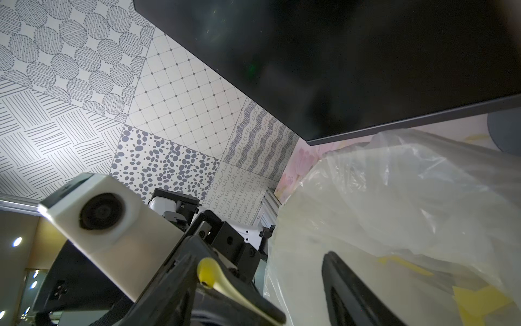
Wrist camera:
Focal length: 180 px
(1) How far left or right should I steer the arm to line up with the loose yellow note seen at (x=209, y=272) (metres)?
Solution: left: 0.026 m
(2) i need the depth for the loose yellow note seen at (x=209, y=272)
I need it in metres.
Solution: approximately 0.097 m
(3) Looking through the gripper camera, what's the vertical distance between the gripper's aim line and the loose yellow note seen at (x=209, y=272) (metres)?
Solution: down: 0.005 m
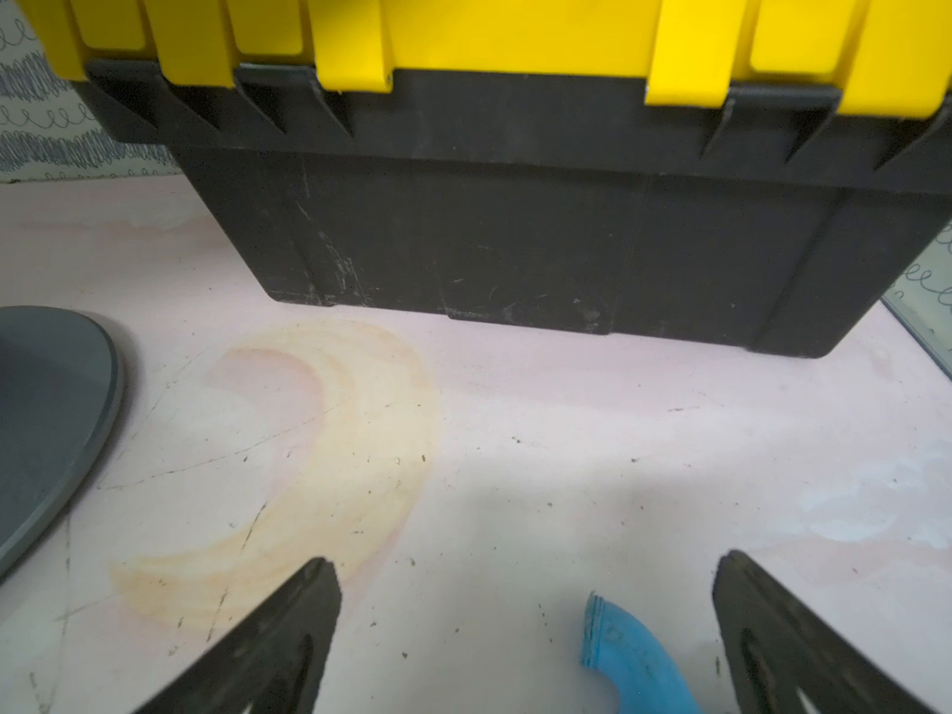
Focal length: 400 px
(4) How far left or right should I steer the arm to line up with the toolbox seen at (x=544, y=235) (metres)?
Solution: right: 0.008 m
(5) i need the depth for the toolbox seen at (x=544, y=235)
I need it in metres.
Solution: approximately 0.180 m
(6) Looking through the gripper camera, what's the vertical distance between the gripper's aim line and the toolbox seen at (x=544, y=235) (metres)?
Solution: up: 0.051 m
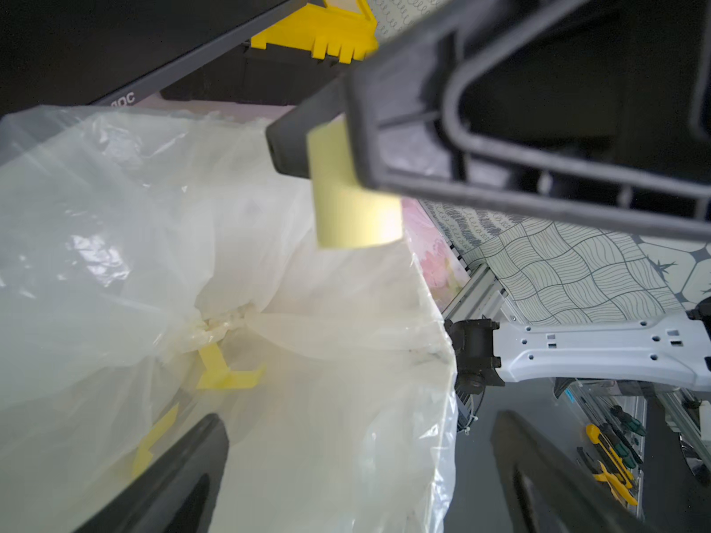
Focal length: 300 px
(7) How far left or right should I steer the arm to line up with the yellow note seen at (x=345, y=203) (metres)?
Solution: left: 0.003 m
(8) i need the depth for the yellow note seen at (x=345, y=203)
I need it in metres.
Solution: approximately 0.058 m
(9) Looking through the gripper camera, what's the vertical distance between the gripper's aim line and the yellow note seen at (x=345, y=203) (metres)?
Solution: up: 0.071 m
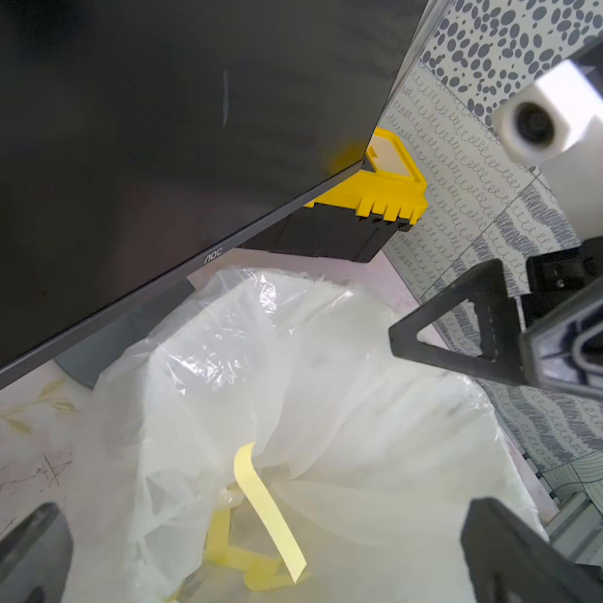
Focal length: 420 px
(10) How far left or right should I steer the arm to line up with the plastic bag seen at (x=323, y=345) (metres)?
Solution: right: 0.039 m
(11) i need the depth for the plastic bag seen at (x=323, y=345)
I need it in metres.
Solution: approximately 0.293 m
